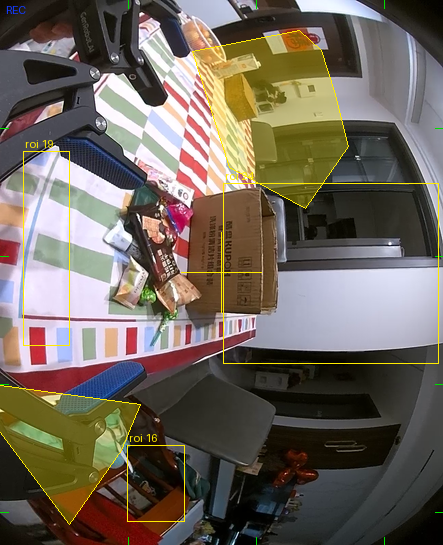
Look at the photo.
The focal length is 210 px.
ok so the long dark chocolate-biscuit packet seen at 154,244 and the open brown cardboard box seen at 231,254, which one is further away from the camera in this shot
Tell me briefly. The open brown cardboard box, I'd say.
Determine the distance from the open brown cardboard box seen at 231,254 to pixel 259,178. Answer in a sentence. It's about 1874 millimetres.
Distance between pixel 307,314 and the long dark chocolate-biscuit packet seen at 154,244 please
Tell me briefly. approx 1405 millimetres
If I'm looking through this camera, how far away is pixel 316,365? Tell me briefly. 3424 millimetres or so.
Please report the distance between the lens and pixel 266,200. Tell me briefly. About 411 millimetres from the camera.
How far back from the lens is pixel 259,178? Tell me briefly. Looks like 1913 millimetres.
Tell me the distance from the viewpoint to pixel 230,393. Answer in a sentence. I'd say 785 millimetres.
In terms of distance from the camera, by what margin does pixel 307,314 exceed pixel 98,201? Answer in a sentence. My estimate is 1161 millimetres.
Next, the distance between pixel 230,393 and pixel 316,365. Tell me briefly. Looks like 3544 millimetres.
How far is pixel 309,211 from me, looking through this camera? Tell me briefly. Approximately 3691 millimetres.
